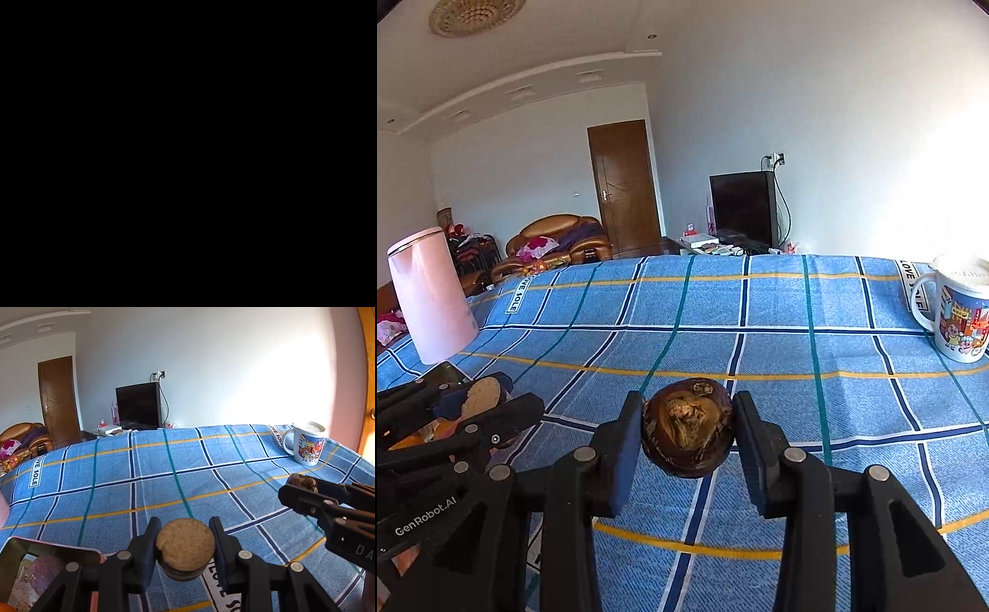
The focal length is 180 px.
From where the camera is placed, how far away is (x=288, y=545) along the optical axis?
16.7cm

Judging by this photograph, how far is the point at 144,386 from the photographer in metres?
1.532

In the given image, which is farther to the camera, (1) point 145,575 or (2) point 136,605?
(2) point 136,605

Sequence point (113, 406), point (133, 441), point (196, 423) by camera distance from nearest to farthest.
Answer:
point (133, 441), point (196, 423), point (113, 406)

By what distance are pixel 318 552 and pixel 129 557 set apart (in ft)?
0.697

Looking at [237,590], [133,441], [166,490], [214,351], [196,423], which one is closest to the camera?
[237,590]

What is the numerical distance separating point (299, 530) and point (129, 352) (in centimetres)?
227.7

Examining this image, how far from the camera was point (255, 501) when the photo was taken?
0.819ft

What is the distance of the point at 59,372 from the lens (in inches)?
112.45

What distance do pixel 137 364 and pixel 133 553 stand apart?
6.919ft

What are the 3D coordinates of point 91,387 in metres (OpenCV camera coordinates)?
(-1.785, -1.401, 2.755)

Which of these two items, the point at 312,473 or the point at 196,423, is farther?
the point at 196,423

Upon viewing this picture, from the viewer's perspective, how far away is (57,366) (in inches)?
108.00

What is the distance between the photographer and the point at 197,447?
14.84 inches

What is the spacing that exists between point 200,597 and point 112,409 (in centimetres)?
245.9

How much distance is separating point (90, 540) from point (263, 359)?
1265 millimetres

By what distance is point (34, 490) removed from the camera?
0.843ft

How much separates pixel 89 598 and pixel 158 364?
6.011 feet

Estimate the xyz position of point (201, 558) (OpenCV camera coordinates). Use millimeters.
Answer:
(7, 52, 82)

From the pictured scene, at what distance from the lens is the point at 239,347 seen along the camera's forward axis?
40.28 inches

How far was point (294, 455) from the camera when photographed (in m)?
0.392

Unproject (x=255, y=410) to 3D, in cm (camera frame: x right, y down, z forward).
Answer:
(47.7, -35.1, 113.6)
